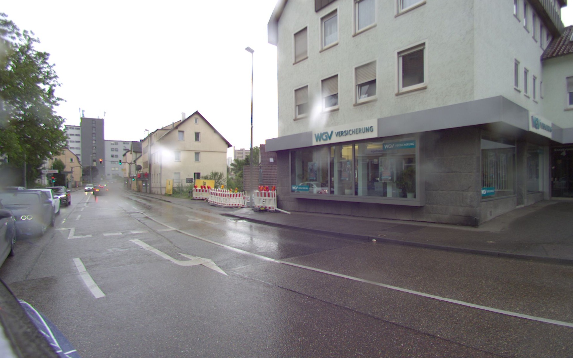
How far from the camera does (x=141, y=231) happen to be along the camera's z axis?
10.1 m

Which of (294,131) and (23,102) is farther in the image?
(23,102)

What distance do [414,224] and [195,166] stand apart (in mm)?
37393

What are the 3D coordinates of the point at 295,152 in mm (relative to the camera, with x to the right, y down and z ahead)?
(695, -1243, 15029)

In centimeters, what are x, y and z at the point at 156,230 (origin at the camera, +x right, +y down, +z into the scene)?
(-445, 180, 1053)

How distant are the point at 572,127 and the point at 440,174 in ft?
28.5

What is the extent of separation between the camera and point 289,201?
50.5ft

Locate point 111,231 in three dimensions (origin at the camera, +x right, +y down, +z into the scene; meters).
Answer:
(-5.95, 1.80, 10.39)

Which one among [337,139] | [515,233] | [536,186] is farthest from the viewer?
[536,186]

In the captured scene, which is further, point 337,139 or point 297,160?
point 297,160

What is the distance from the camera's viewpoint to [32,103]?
75.9 feet

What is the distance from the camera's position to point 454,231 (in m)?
8.93

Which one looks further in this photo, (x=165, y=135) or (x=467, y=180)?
(x=165, y=135)

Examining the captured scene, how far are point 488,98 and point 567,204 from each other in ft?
26.8

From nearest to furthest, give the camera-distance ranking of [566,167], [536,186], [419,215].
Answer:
[419,215], [536,186], [566,167]

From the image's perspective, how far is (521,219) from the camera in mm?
9175

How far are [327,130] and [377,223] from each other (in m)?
4.23

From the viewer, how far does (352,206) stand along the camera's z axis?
40.2 ft

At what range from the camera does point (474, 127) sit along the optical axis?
871cm

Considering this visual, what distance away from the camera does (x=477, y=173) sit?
28.6 ft

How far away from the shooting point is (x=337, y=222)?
11.2m

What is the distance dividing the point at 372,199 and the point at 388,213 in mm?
766

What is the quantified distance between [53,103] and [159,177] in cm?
1574
